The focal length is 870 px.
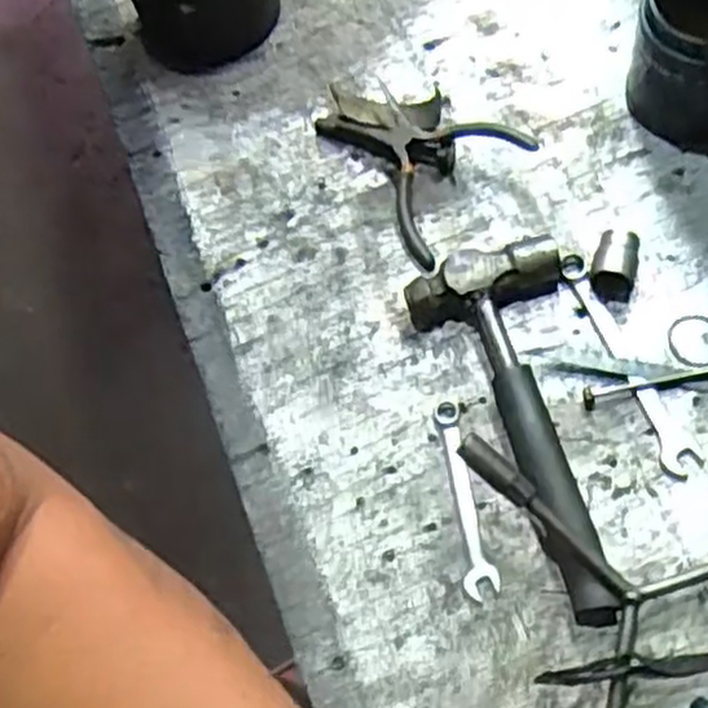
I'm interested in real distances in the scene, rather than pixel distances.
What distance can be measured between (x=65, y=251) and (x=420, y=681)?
1.298 metres

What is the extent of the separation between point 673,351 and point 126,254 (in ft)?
3.952

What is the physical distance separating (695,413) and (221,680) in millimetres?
347

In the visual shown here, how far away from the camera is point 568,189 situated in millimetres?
619

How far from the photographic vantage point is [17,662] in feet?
1.091

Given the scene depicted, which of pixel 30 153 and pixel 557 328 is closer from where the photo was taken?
pixel 557 328

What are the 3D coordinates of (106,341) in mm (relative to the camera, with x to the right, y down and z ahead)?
(-416, -25, 1577)

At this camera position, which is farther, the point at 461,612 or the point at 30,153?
the point at 30,153

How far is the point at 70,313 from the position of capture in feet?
5.227

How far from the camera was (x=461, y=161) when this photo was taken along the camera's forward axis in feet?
2.092

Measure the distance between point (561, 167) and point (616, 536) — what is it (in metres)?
0.270

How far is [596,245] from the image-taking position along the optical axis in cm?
59.7

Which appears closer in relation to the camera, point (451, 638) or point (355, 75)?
point (451, 638)

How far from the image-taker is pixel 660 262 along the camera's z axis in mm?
587

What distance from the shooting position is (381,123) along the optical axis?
2.140 ft

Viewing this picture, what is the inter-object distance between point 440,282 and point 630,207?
6.10 inches

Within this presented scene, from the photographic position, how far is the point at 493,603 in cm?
52.0

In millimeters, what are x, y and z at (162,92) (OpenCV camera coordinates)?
(-145, -203, 696)

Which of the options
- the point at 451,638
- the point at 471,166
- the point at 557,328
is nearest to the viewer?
the point at 451,638

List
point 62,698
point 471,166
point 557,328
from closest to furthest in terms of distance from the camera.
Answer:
1. point 62,698
2. point 557,328
3. point 471,166

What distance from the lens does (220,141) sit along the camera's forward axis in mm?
678

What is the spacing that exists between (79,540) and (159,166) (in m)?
0.386

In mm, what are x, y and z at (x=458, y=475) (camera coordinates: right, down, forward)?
(68, 76, 551)
